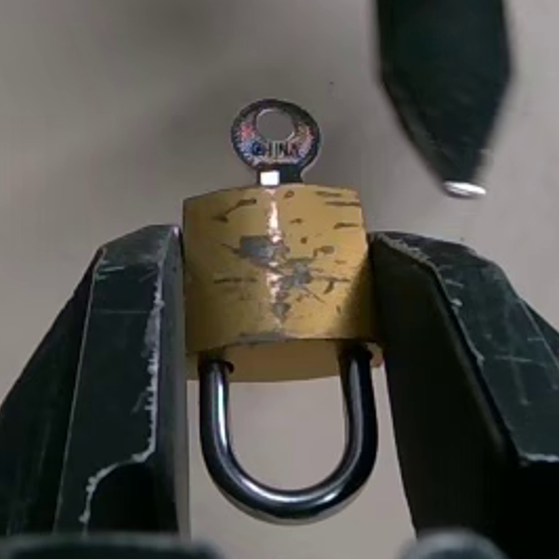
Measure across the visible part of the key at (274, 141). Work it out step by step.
Physical size ≈ 1.3 cm
Endpoints: (232, 141), (320, 141)
Size in the image = 320 − 232 = 88 px
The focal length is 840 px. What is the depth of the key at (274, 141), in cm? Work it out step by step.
Distance from the camera = focal length × physical size ÷ size in the image = 840 × 1.3 ÷ 88 = 12.4 cm
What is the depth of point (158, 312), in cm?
7.7
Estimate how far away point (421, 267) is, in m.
0.085
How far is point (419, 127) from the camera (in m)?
0.168
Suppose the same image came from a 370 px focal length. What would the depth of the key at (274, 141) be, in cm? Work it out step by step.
Distance from the camera = focal length × physical size ÷ size in the image = 370 × 1.3 ÷ 88 = 5.5 cm
